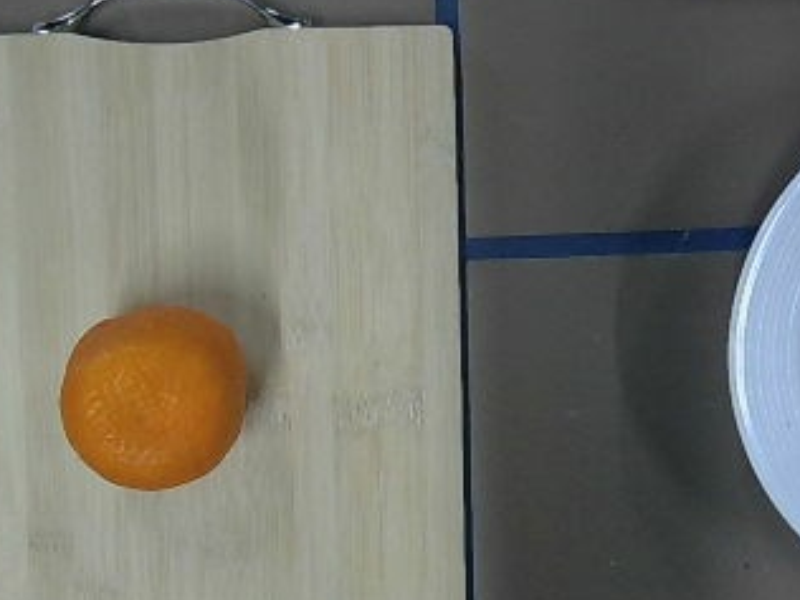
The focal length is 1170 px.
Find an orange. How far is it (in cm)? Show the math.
Location: (158, 378)
Edge pixels: (62, 398), (246, 398)
Size in the image = 246 - 62 = 184 px
Actual size ~ 7.1 cm
Distance = focal length * actual size / size in the image = 1170 * 7.1 / 184 = 45.1 cm
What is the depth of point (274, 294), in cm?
51.3
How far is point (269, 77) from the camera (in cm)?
50.6
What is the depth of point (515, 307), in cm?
51.8
